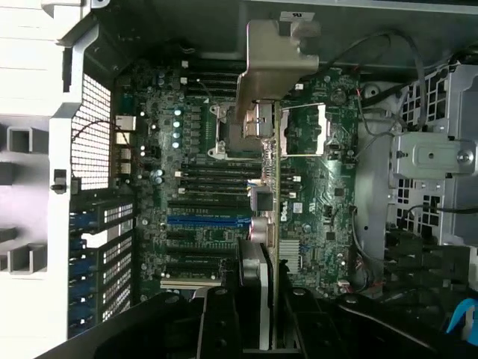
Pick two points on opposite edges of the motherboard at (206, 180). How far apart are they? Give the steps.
Physical span ≈ 29.9 cm
Edge pixels: (122, 180), (354, 180)
Span in pixels = 354 − 122 = 232 px
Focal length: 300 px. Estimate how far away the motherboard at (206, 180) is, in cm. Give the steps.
Distance from the camera = focal length × physical span ÷ span in pixels = 300 × 29.9 ÷ 232 = 38.7 cm
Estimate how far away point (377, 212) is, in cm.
40.4
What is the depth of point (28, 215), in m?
0.39
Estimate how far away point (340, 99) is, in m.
0.38
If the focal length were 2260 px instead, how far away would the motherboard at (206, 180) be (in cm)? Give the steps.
Distance from the camera = focal length × physical span ÷ span in pixels = 2260 × 29.9 ÷ 232 = 291.3 cm
